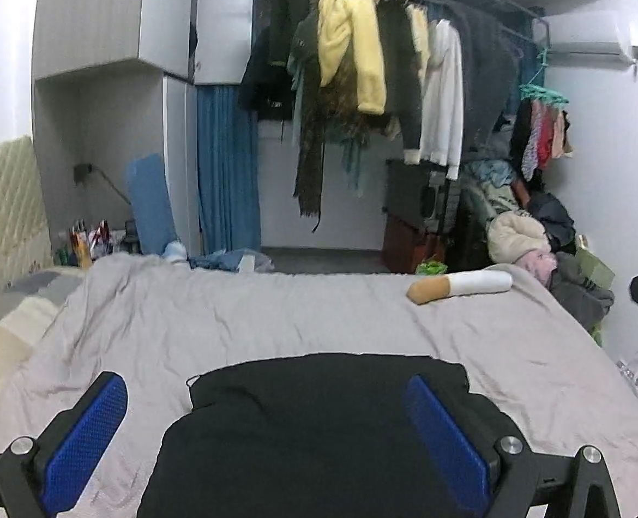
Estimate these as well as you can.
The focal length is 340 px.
How far away does the surface at (403, 35) sit from the point where this was shot? Tell me briefly. -> The surface at (403, 35) sits 118.5 centimetres from the camera.
What is the distance between the folded black fabric garment @ (317, 461) and the grey bedspread @ (273, 313), measured point to point? Use a full sentence. -> The distance of the folded black fabric garment @ (317, 461) from the grey bedspread @ (273, 313) is about 57.4 centimetres.
Estimate depth: the grey bedspread @ (273, 313). Use a full sentence. -> The grey bedspread @ (273, 313) appears at a camera distance of 89.4 centimetres.
